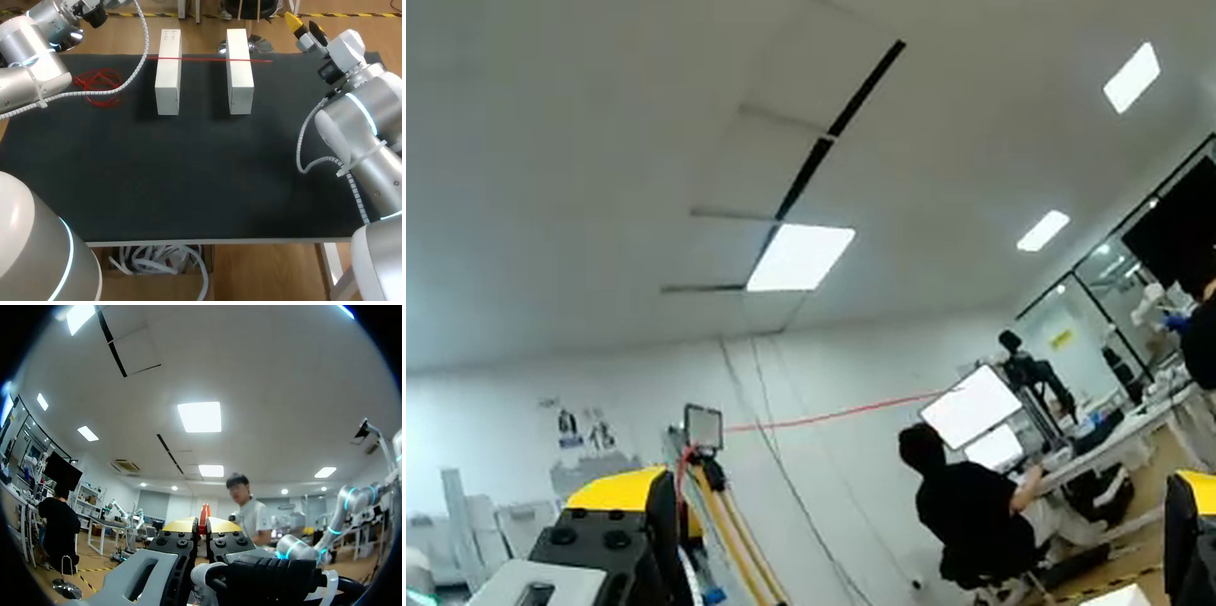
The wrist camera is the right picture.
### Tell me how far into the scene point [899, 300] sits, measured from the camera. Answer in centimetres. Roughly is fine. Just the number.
424

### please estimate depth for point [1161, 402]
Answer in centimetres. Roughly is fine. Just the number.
126

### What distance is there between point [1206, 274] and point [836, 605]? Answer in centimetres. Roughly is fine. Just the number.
264

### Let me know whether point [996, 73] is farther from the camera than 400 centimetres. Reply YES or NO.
NO

